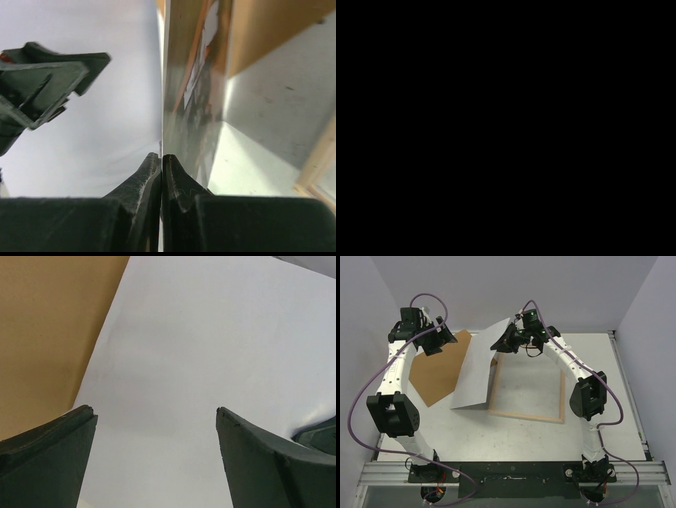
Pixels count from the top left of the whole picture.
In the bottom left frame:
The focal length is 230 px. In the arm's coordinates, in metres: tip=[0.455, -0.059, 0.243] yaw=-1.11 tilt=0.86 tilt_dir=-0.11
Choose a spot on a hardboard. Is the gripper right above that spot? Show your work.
Hardboard: at (13, 335)
Where the gripper would land: (78, 370)
Gap right in the picture ≈ -0.078 m
Gap up in the picture ≈ 0.051 m
Picture right, in the arm's axes = (cos(yaw), sin(yaw)) = (cos(-1.11), sin(-1.11)) = (0.445, -0.896)
Picture up, in the arm's axes = (-sin(yaw), cos(yaw)) = (0.896, 0.445)
Move = gap right · picture right + gap up · picture up = -0.078 · (0.445, -0.896) + 0.051 · (0.896, 0.445) = (0.011, 0.093) m
New position = tip + move = (0.455, -0.059) + (0.011, 0.093) = (0.466, 0.034) m
Distance to move = √(0.011² + 0.093²) = 0.094 m
Lined up (within 0.02 m)? 0.094 ≥ 0.02, so no
